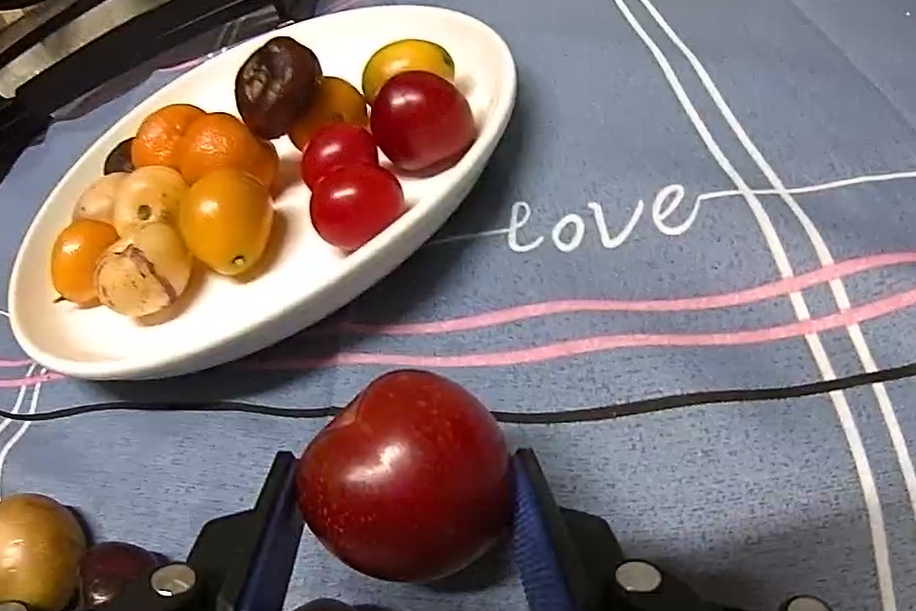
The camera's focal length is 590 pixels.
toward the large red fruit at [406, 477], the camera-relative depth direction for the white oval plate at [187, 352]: closer
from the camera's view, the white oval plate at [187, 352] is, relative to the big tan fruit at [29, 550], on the right.
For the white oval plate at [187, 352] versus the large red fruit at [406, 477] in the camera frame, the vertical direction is up.
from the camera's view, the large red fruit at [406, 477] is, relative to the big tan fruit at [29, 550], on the right.
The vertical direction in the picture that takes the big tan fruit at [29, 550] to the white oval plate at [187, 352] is up.
